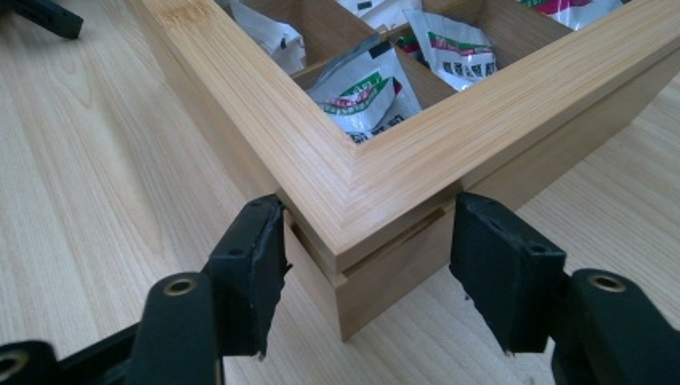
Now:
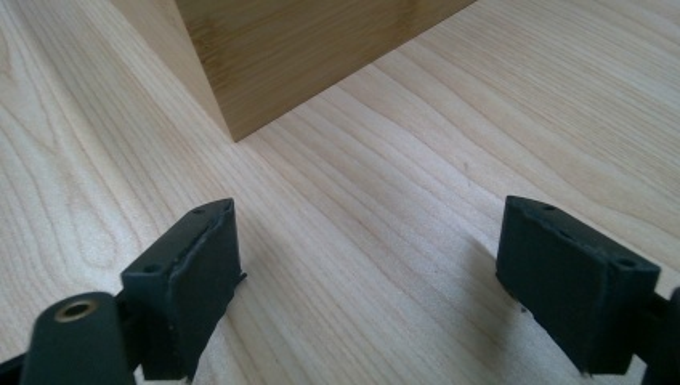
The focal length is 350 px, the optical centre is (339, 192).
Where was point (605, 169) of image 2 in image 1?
out of view
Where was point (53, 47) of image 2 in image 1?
[192, 226]
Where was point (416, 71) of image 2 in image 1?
hidden
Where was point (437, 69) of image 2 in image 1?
hidden
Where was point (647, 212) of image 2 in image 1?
out of view
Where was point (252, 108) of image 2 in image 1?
[361, 323]
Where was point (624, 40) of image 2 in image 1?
[671, 249]
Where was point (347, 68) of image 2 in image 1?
[430, 273]
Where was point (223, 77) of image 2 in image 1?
[350, 321]
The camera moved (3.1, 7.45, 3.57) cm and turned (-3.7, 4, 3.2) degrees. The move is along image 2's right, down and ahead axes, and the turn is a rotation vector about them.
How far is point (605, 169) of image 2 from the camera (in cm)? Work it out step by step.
In image 1: out of view, so can't triangulate
Depth by eye ≈ 11.8 cm
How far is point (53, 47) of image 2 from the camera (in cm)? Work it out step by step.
In image 1: (192, 226)
Lens distortion: small
Corrected for the turn = (192, 226) rotated by (3.7, -4, -3.2) degrees = (165, 213)
Disparity in y = 213 − 47 = 166 px
Pixels from centre = 213 − 192 = 21 px
Depth = (focal length × move down − pixels from centre × move ahead) / disparity = (350 × 7.45 − 21 × 3.57) / 166 = (2607.5 − 74.97) / 166 = 2532.53 / 166 = 15.3 cm
